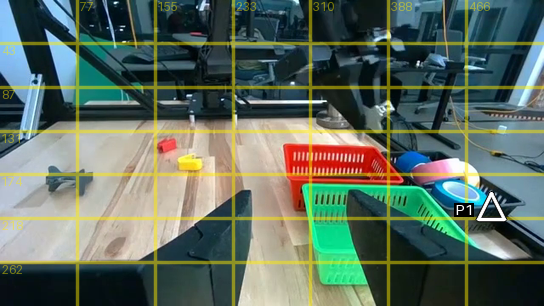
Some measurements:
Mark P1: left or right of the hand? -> right
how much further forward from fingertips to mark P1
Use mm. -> 187
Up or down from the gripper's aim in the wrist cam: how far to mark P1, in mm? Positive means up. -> -118
